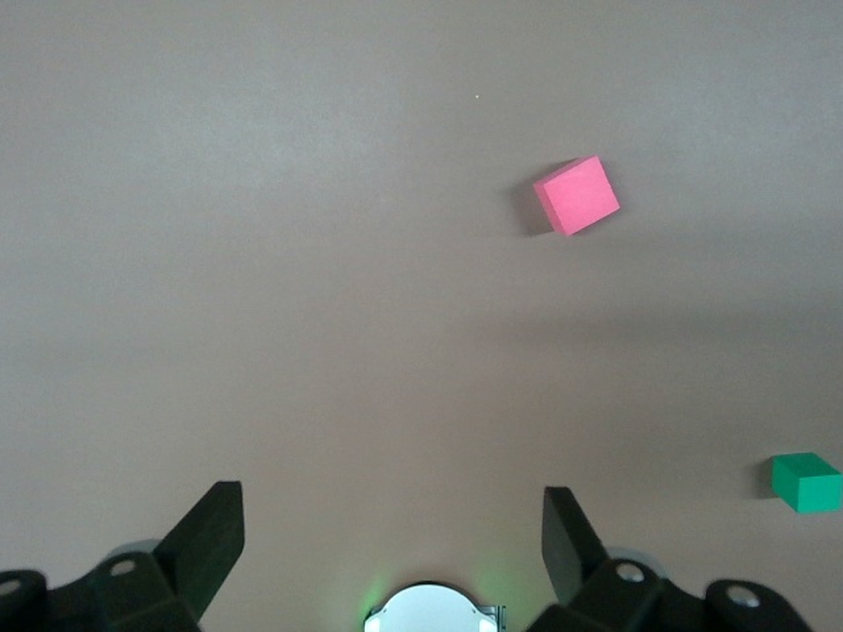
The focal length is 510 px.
the red cube @ <577, 196> lateral position vs fingertips: right: 16.2 centimetres
viewer distance to the red cube @ <577, 196>: 51.1 centimetres
